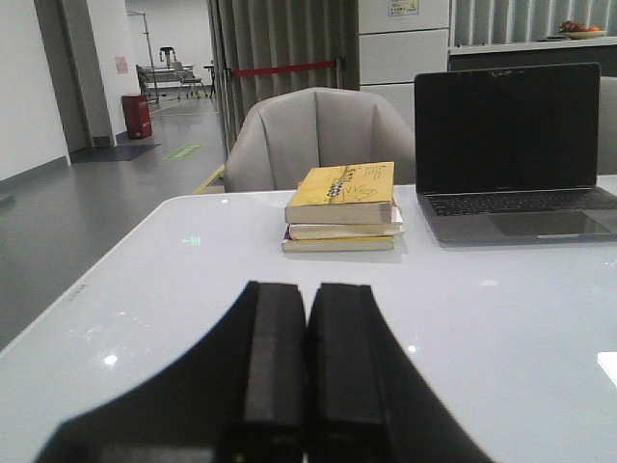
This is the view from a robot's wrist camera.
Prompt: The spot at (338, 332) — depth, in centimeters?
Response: 9.3

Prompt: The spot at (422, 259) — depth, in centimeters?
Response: 60.4

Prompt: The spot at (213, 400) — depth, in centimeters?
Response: 7.0

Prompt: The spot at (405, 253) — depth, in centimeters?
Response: 62.6

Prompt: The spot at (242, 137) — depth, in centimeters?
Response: 113.2

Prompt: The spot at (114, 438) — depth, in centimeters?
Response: 6.0

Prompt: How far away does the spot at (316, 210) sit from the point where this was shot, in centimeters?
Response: 63.6

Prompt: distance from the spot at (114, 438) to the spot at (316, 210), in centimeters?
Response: 57.7

